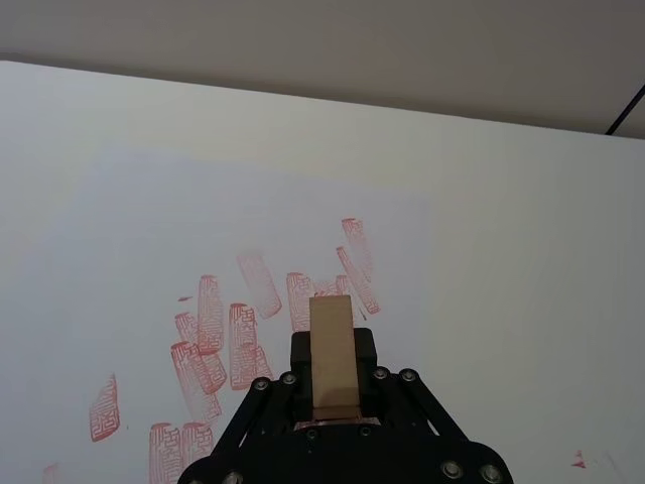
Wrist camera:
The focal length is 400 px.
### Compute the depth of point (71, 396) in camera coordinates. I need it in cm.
15.6 cm.

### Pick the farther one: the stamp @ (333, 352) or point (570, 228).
Point (570, 228).

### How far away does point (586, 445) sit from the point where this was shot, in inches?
6.1 in.

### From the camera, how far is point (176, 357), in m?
0.165 m.

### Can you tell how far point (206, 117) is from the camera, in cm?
22.1 cm.

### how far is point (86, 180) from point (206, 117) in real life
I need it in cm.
7.1 cm.

